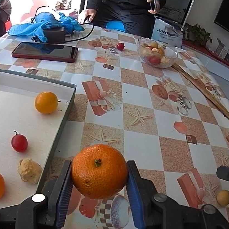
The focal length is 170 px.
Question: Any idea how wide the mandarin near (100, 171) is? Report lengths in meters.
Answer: 0.036 m

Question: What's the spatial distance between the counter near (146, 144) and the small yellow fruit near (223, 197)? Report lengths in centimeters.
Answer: 16.1 cm

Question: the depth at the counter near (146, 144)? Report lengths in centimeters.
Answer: 25.9 cm

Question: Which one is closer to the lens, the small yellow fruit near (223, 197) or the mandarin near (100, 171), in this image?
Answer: the mandarin

